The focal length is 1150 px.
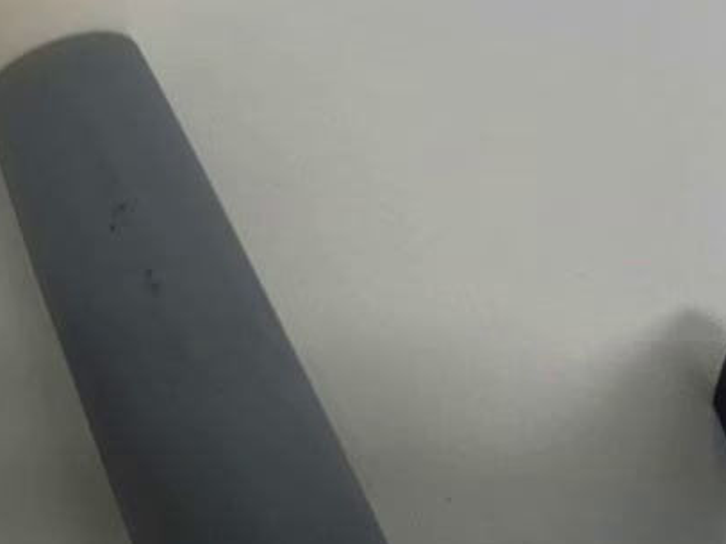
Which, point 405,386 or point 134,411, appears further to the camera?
point 405,386

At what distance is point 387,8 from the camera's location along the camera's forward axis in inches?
5.60

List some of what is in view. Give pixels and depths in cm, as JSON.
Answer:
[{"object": "peeler", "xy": [197, 464], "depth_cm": 11.0}]

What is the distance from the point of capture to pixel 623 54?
0.146 m

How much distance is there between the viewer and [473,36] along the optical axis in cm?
14.3

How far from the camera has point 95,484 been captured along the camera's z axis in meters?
0.126

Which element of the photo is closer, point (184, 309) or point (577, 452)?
point (184, 309)

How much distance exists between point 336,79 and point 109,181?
3.5 cm

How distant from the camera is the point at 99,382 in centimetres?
11.4

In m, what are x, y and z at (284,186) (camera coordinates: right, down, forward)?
(-0.010, -0.010, 0.136)

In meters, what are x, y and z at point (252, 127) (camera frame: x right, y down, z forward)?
(-0.013, -0.017, 0.137)

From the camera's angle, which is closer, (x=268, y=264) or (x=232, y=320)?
(x=232, y=320)

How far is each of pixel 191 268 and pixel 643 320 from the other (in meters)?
0.056

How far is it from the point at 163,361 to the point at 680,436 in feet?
0.206

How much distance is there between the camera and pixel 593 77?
0.474ft

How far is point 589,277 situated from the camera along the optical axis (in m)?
0.140

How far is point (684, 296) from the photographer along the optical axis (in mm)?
141
